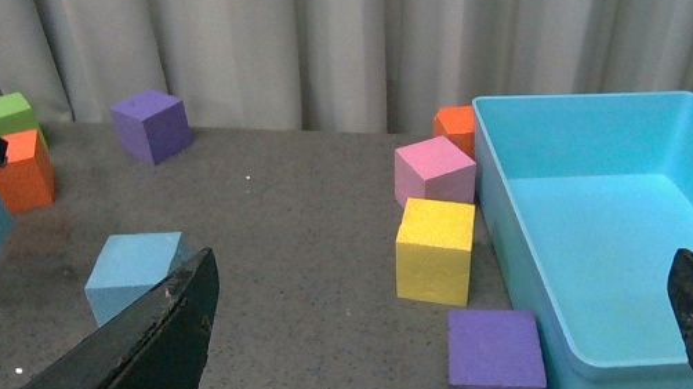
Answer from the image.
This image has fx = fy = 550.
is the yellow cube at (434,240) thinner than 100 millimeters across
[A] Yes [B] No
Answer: [A] Yes
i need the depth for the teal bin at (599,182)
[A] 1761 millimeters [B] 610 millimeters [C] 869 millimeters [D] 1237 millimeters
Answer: [B] 610 millimeters
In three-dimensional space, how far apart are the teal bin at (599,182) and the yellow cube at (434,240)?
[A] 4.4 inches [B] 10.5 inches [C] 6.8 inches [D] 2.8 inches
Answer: [B] 10.5 inches
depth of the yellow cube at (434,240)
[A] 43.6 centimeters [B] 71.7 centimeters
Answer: [A] 43.6 centimeters
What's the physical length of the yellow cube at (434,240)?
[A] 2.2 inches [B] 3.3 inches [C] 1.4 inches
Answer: [B] 3.3 inches
